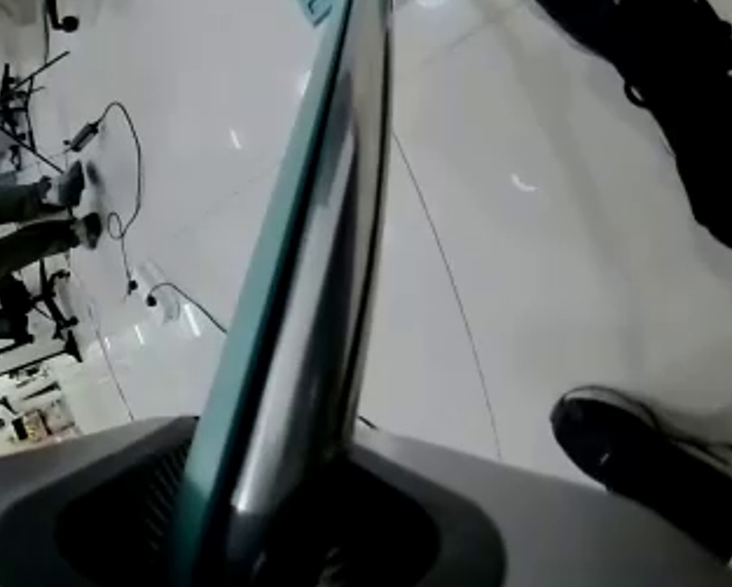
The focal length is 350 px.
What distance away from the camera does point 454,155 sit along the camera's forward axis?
1.323 feet

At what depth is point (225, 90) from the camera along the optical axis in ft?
1.77

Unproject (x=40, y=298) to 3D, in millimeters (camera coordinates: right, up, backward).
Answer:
(-2210, -97, -1768)

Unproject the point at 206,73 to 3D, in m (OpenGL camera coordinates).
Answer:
(-0.280, 0.425, -0.548)

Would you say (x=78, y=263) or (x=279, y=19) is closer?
(x=279, y=19)

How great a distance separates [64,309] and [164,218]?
2.01 m

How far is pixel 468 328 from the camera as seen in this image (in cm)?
47.3

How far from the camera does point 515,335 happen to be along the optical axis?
1.451 feet

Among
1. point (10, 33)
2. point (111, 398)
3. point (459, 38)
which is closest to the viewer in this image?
point (459, 38)

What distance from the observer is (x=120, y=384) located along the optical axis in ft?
5.03

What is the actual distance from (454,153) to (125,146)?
0.92 metres

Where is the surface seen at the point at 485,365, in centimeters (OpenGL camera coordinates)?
(15.5, -9.3, -47.5)

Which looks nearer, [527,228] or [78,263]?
[527,228]

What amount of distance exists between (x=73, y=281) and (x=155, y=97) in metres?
1.56

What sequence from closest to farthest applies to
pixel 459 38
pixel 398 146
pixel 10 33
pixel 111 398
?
pixel 459 38 → pixel 398 146 → pixel 10 33 → pixel 111 398

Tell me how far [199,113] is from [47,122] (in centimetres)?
145.3

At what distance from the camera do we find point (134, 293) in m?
1.01

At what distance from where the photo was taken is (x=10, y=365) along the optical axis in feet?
5.50

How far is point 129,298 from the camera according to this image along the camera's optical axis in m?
1.08

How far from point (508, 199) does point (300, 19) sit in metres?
0.38

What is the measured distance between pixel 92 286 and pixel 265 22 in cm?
154.0

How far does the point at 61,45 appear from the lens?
34.19 inches

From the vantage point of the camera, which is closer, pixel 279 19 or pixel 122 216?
pixel 279 19
